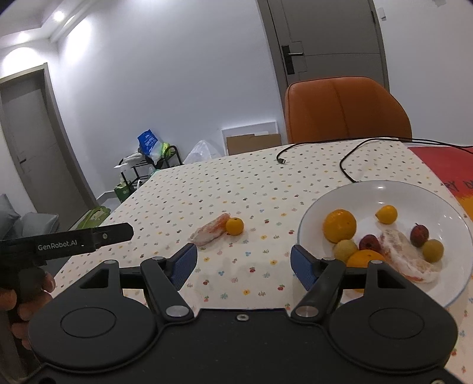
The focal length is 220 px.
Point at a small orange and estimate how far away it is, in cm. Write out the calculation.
Location: (235, 226)
Opposite edges: (225, 226), (244, 226)
Size in pixels = 244 − 225 = 19 px
True size ≈ 2.5 cm
Depth = focal length × true size ÷ size in pixels = 220 × 2.5 ÷ 19 = 28.9 cm
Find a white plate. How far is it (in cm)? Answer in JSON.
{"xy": [420, 195], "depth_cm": 22.1}
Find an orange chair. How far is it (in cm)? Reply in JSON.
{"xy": [346, 109], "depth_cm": 63.1}
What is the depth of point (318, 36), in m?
1.219
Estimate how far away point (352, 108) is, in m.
0.626
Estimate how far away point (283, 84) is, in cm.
147.7
